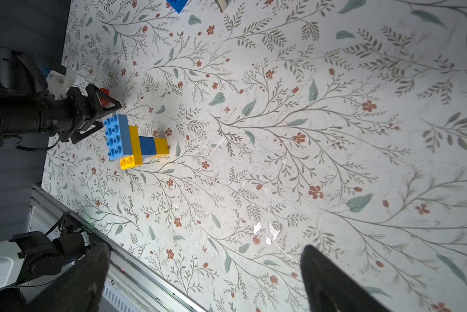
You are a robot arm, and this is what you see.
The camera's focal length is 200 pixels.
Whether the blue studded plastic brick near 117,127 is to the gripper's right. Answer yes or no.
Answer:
No
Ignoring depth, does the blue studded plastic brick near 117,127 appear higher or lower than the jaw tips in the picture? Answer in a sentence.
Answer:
The blue studded plastic brick near 117,127 is higher in the picture.
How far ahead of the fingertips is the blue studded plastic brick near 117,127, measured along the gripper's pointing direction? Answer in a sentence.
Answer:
Along the gripper's pointing direction, the blue studded plastic brick near 117,127 lies ahead of the fingertips by 22.1 centimeters.
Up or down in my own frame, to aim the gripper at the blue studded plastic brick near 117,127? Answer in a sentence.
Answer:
In the gripper frame, the vertical direction toward the blue studded plastic brick near 117,127 is down.
